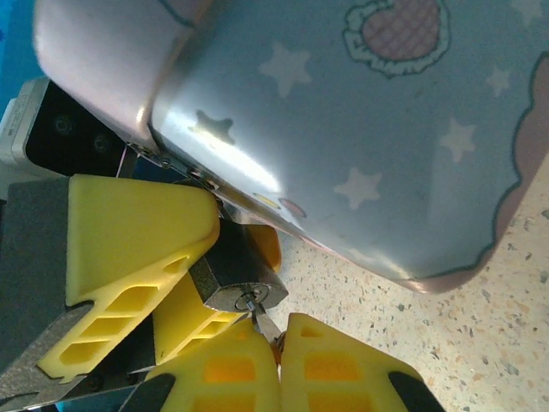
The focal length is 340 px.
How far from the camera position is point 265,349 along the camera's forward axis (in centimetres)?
7.2

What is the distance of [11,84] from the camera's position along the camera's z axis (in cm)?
64.2

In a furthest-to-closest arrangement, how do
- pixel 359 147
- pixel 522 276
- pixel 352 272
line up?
pixel 352 272 → pixel 522 276 → pixel 359 147

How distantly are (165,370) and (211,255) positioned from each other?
3.3cm

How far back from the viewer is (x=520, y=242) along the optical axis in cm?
10.4

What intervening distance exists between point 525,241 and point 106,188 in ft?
0.399

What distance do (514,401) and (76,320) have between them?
12.4 cm

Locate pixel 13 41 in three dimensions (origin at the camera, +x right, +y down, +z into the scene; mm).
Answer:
(-499, -315, 648)

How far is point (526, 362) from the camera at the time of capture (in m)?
0.098

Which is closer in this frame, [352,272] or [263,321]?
[263,321]

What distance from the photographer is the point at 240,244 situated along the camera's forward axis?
0.099 m

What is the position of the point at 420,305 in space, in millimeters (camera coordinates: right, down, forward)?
(60, 41, 138)

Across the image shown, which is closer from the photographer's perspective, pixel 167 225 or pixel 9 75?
pixel 167 225

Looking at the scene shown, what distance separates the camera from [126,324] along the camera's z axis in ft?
0.305

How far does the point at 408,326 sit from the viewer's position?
14.2 centimetres

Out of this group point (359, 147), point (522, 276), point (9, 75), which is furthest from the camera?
point (9, 75)

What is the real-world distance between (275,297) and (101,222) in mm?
53

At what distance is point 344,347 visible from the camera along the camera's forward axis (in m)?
0.072

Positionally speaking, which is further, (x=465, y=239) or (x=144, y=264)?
(x=144, y=264)

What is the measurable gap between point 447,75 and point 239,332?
67mm

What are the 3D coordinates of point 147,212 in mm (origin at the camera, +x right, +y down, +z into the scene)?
(-32, 2, 86)

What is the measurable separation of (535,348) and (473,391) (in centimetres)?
2.8

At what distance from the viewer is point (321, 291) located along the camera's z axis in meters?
0.217
